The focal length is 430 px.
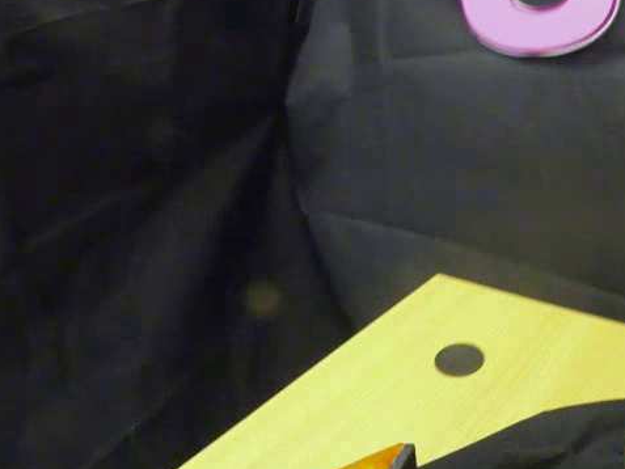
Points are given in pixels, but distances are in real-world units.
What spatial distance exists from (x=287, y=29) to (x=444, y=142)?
20.25 inches

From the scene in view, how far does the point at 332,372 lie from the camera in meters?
0.42

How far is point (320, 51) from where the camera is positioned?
2.684ft

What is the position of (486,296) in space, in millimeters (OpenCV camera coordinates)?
(207, 83, 478)

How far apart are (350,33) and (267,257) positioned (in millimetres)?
538

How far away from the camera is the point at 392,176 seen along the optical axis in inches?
30.06

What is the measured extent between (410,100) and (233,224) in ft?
1.48

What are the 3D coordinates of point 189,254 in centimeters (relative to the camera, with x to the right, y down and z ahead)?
(-25.5, 3.4, 85.1)

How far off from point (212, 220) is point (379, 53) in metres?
0.47

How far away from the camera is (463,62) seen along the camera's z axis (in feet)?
1.88

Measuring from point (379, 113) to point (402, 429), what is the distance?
0.60 m

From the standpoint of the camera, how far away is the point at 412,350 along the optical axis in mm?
419

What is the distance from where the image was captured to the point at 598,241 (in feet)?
1.51

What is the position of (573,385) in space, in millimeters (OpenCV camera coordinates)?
(220, 149, 302)

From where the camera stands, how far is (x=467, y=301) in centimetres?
47.6

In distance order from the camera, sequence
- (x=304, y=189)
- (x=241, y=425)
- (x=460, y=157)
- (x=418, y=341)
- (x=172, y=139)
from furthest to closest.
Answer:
(x=304, y=189)
(x=172, y=139)
(x=460, y=157)
(x=418, y=341)
(x=241, y=425)

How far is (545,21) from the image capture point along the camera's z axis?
1.453 feet

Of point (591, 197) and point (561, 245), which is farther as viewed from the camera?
point (561, 245)

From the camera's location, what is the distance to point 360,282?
946mm

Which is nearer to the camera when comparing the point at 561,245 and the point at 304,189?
the point at 561,245

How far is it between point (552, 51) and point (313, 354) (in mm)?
851

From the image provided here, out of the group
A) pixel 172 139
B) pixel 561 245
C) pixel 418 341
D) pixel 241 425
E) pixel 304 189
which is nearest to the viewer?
pixel 241 425

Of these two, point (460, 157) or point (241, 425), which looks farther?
point (460, 157)
